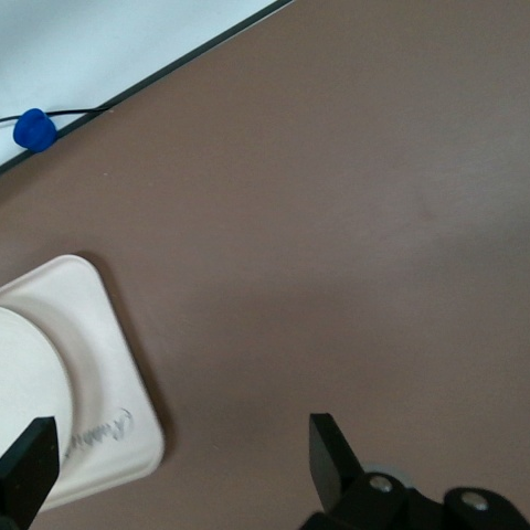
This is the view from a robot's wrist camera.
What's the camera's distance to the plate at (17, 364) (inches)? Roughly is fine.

17

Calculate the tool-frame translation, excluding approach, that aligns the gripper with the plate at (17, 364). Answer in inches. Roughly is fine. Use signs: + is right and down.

[-7, 3]

